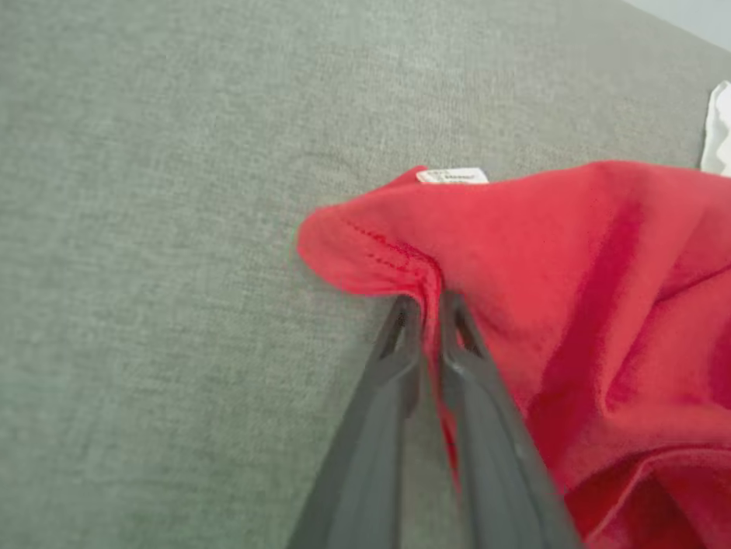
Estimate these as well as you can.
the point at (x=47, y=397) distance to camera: 0.096 m
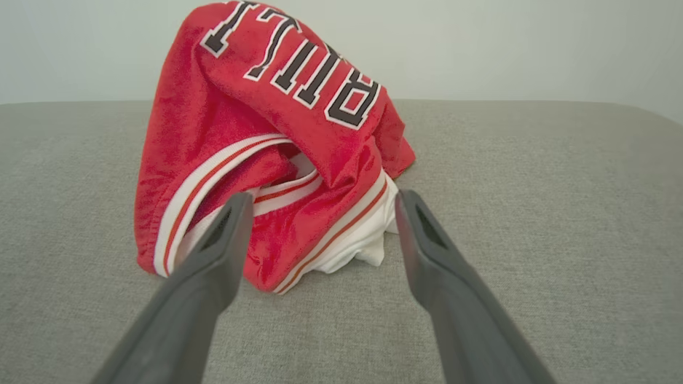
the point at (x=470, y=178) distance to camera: 0.298 m
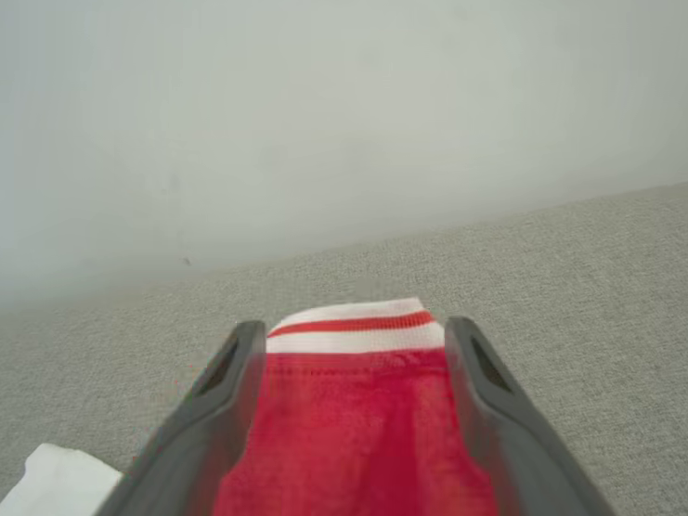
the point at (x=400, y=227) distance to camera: 0.494 m
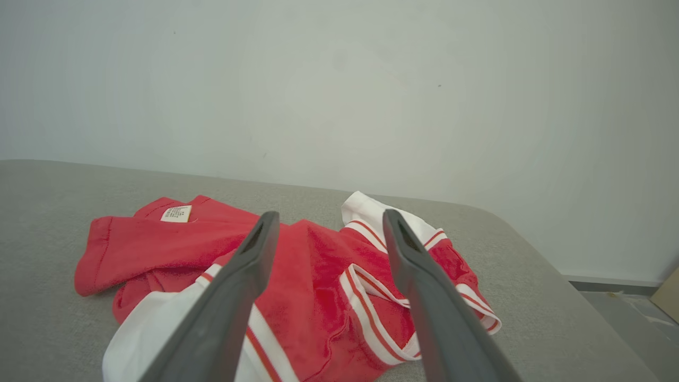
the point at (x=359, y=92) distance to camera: 0.574 m
